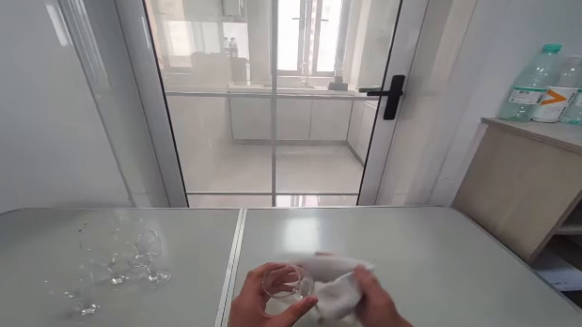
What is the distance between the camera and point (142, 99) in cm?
90.6

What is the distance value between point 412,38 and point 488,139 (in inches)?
16.86

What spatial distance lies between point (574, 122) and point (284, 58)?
9.475 ft

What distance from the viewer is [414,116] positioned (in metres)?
0.918

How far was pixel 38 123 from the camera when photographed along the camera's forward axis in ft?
5.035

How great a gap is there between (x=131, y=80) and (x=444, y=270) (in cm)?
110.0

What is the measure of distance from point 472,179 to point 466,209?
0.115 m

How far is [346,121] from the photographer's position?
3.052m

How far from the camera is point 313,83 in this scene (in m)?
3.135

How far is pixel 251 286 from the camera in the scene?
354 mm

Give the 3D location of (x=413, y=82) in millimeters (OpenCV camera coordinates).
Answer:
(372, -325, 900)

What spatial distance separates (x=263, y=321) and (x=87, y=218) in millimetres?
625

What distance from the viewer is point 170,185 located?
1.080m

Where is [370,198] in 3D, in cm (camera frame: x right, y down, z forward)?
(31.2, 18.3, 112.9)

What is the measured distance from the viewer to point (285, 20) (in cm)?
302.7

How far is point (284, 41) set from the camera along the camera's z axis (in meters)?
3.049

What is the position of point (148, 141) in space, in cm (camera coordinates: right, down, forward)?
(-46.9, -9.6, 97.7)
